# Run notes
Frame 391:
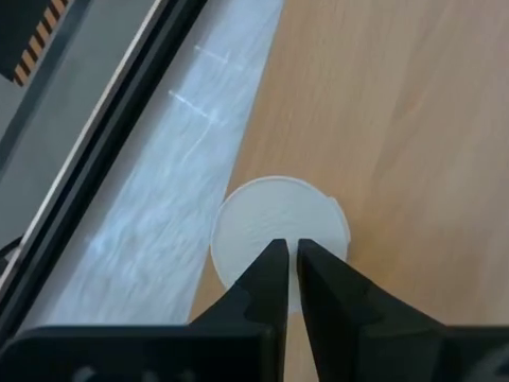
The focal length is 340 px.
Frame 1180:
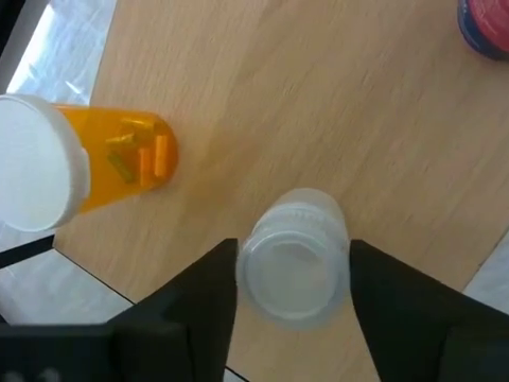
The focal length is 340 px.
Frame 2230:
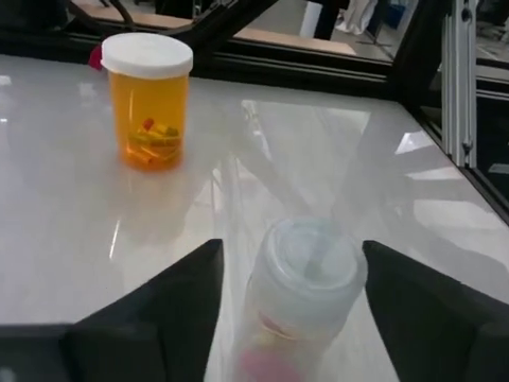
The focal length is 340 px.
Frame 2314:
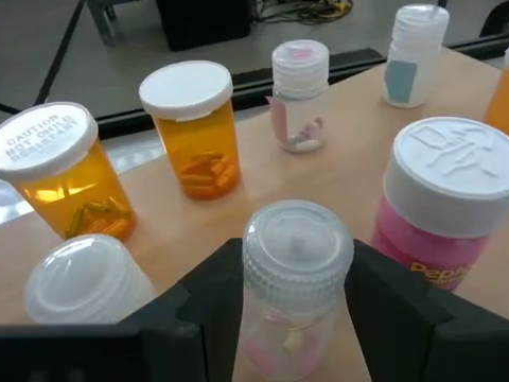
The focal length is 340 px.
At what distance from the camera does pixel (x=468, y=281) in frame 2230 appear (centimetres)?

18.5 cm.

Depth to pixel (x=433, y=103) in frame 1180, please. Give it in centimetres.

12.7 cm.

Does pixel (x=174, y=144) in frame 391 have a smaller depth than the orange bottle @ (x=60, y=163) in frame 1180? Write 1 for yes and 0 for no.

0

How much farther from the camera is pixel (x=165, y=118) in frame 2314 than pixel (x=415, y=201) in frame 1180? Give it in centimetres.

2.3 cm.

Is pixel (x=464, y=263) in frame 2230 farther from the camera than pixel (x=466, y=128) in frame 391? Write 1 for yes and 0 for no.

1

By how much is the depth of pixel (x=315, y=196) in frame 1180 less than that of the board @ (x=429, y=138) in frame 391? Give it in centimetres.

2.4 cm.

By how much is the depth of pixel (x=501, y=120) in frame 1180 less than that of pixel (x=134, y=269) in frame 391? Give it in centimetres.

13.5 cm.

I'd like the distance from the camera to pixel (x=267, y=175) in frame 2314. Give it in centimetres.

21.5 cm.

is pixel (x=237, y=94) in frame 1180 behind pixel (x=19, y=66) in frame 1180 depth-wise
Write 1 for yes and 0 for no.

0

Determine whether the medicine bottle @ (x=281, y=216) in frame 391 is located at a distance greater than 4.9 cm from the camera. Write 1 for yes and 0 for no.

1

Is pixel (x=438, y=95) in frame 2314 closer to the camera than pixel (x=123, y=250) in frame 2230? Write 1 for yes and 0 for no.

0

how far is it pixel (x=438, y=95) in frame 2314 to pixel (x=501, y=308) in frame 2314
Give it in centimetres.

17.4 cm.

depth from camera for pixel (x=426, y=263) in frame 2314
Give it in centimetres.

11.4 cm.

